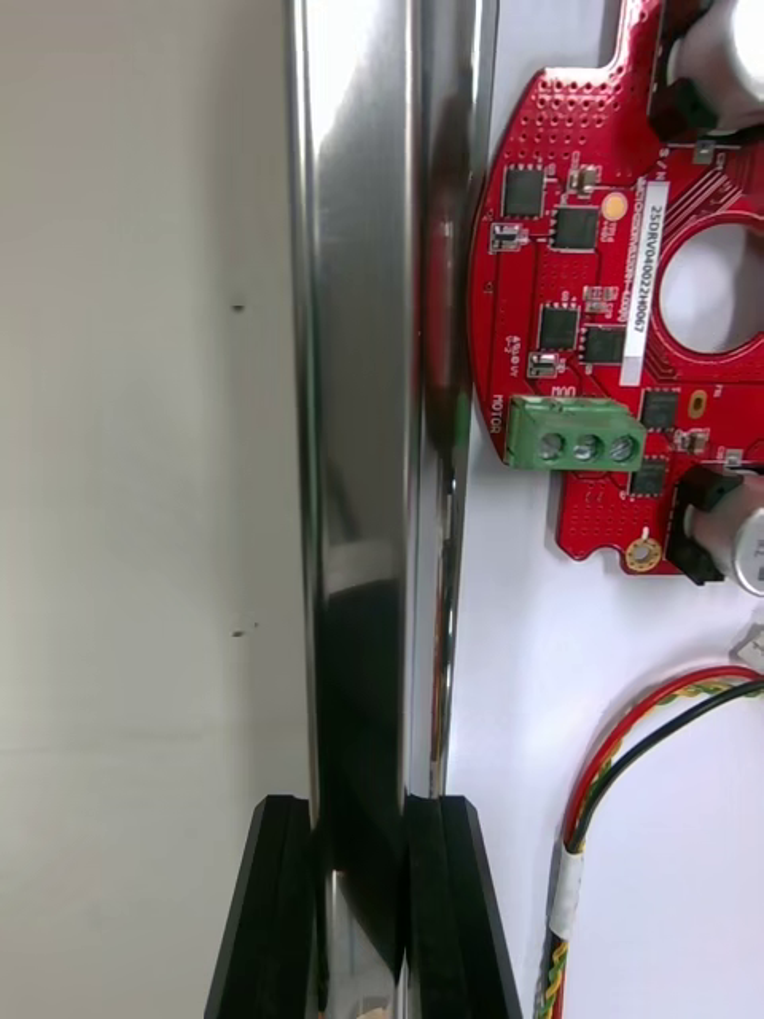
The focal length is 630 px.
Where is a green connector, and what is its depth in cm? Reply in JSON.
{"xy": [534, 433], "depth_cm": 11.0}
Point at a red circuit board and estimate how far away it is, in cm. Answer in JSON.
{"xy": [605, 121], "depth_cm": 10.1}
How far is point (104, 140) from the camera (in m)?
0.101
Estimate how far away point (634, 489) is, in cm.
12.3
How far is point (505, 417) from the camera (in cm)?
11.6
